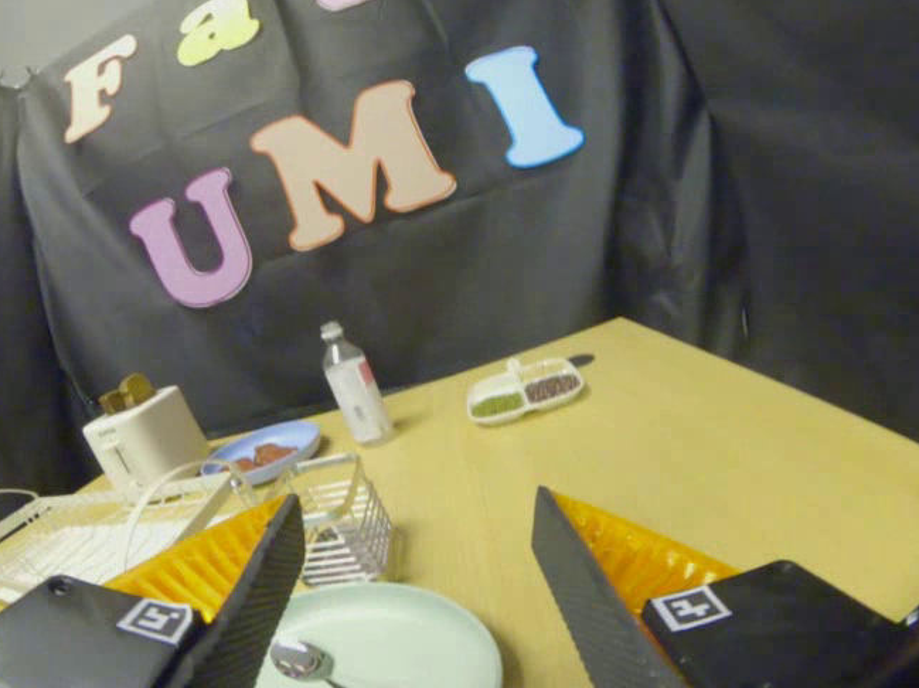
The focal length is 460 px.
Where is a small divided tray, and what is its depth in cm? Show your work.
Location: (545, 382)
Edge pixels: (466, 405), (576, 369)
Span in the image = sqrt((576 - 466)^2 + (405 - 369)^2) = 116 px
True span ≈ 15.5 cm
Depth = focal length * true span / span in the image = 460 * 15.5 / 116 = 61.5 cm
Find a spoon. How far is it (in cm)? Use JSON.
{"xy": [300, 654], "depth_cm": 21.5}
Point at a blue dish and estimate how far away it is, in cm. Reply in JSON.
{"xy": [293, 435], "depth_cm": 71.6}
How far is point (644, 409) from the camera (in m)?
0.44
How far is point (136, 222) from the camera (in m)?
0.97
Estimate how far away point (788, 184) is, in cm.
58.1
